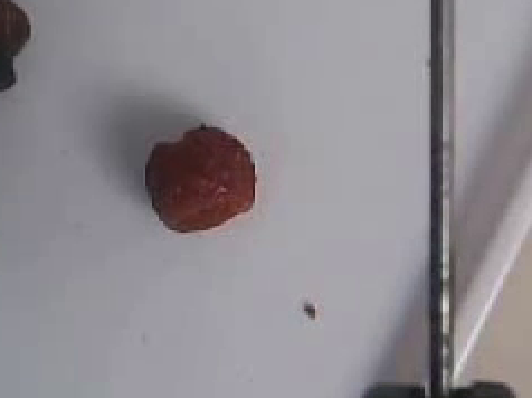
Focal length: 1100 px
What width must the gripper clear to close on the date? Around 2.4 cm across.
I want to know how far the date is from the camera. It's about 24.9 cm away.
